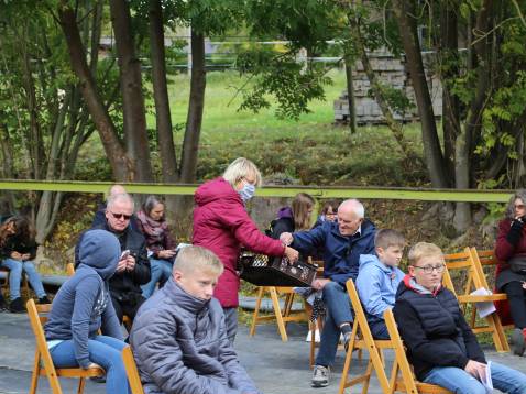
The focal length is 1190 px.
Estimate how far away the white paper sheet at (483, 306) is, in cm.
1025.0
